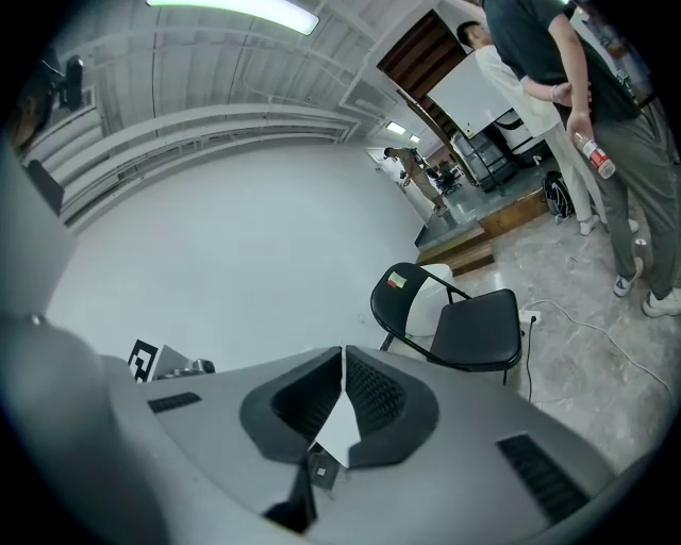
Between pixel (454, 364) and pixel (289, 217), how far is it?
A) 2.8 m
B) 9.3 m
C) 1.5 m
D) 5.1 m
C)
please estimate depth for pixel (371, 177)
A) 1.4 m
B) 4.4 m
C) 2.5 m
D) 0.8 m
C)
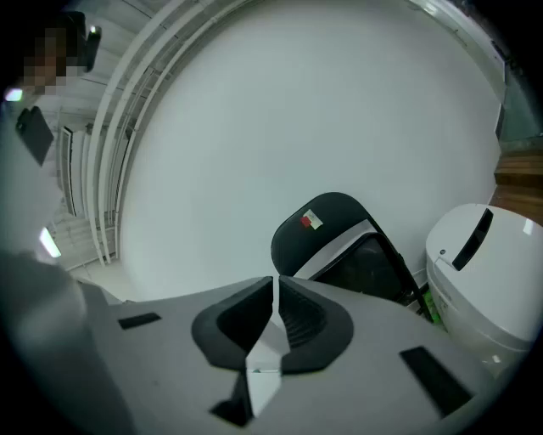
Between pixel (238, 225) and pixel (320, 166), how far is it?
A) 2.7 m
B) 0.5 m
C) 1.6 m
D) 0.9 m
B)
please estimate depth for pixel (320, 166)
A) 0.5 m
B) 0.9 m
A)
